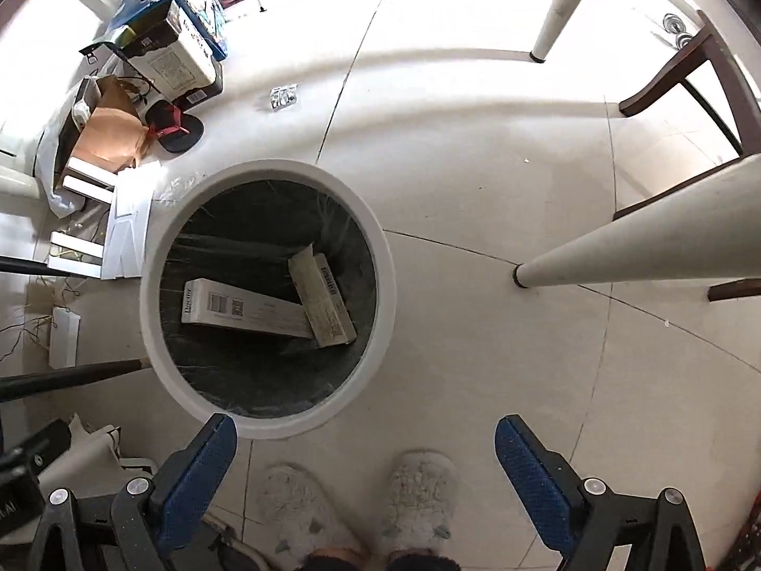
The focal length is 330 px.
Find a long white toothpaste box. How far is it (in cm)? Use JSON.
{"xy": [211, 302], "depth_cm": 30.9}
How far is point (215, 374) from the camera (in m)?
0.314
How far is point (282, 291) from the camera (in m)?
0.448
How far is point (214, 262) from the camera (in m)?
0.339
